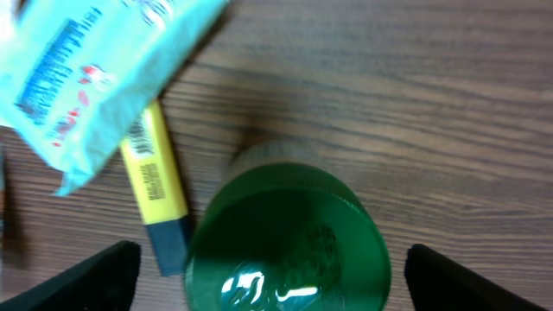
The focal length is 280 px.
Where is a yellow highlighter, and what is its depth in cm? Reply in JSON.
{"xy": [147, 151], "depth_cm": 14.6}
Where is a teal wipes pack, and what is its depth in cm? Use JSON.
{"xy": [95, 53], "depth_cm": 12.1}
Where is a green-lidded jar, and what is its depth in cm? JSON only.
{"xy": [289, 253], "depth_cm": 7.7}
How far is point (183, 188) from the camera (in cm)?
16.8
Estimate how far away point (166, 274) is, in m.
0.159
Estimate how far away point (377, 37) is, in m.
0.152
